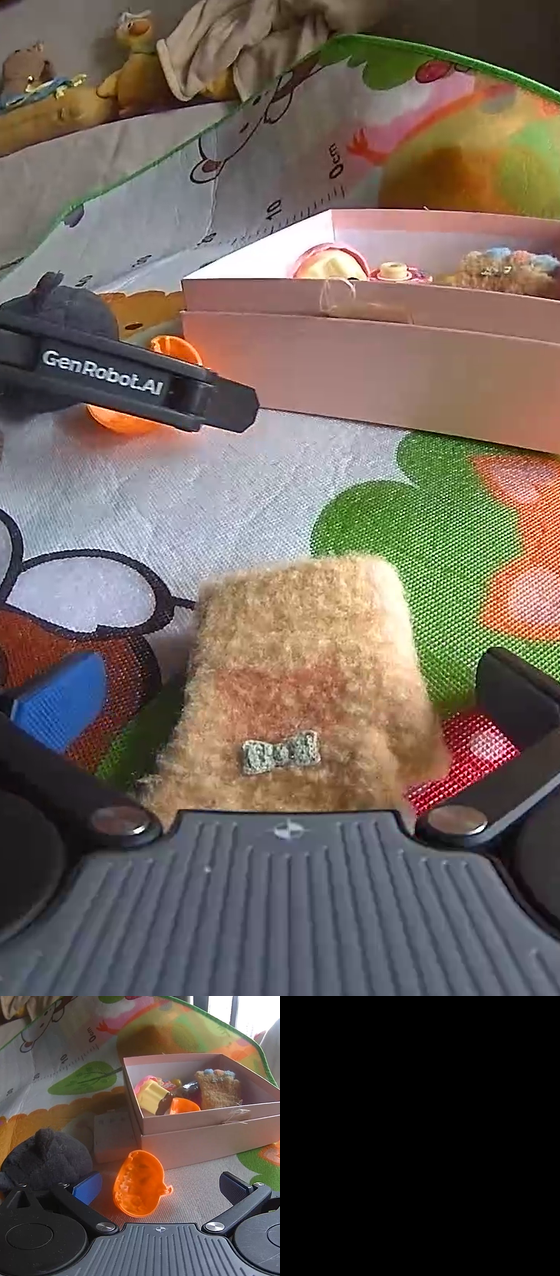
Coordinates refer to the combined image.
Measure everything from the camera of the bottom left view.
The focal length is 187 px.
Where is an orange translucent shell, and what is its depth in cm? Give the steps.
Position in the image: (138, 1184)
Opposite edges: (120, 1167), (158, 1203)
Size in the image = √((158 − 120)² + (1203 − 1167)²) = 52 px
Physical size ≈ 4.4 cm
Distance = focal length × physical size ÷ size in the image = 187 × 4.4 ÷ 52 = 15.8 cm
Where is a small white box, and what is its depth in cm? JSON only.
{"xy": [112, 1135], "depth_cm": 21.0}
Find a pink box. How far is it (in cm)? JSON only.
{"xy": [209, 1135], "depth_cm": 17.6}
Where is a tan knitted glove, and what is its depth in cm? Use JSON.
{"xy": [219, 1088], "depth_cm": 26.0}
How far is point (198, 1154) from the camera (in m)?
0.19
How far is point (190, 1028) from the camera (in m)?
0.37
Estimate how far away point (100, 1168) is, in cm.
18.9
